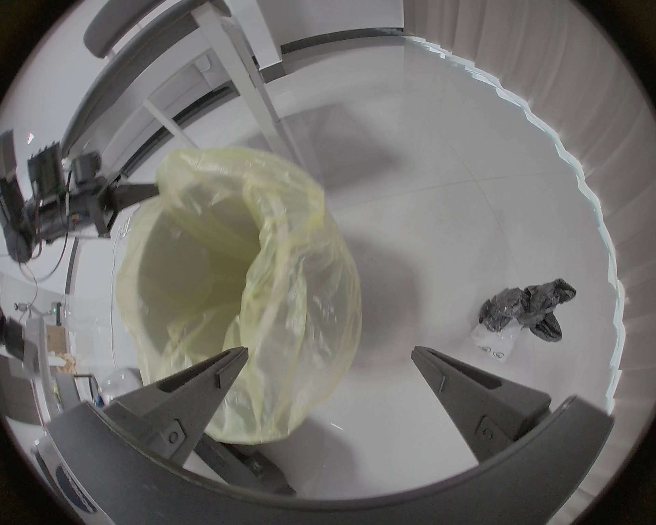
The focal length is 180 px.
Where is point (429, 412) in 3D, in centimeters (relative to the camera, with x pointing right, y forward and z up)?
(20.0, 25.2, -29.2)

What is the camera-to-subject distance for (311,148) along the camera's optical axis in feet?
1.538

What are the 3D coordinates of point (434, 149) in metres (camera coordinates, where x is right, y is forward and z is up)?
(0.294, 0.392, 0.312)

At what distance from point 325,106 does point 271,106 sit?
196 mm

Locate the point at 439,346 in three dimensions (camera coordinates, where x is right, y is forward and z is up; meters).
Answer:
(0.214, 0.284, -0.158)

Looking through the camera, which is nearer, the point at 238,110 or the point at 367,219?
the point at 367,219

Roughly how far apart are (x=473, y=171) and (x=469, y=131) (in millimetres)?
198

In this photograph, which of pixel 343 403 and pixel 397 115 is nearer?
pixel 343 403

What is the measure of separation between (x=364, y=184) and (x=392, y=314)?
301 mm

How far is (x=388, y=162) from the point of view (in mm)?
405

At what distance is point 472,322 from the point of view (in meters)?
0.280

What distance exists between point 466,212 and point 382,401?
44.0cm

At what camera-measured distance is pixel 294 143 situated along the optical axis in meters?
0.489

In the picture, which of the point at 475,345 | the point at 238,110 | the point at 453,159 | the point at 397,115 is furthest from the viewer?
the point at 238,110

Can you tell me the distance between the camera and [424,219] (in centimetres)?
35.1

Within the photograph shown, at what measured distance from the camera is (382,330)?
12.41 inches

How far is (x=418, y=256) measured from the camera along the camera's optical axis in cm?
33.5

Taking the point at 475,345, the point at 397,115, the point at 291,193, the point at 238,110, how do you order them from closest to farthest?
the point at 291,193 < the point at 475,345 < the point at 397,115 < the point at 238,110

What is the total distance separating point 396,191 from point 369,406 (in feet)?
1.517

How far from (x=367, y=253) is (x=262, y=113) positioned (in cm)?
33.0

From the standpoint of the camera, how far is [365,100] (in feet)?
1.646

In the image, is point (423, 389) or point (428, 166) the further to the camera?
point (428, 166)

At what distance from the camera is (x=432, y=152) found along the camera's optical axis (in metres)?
0.391
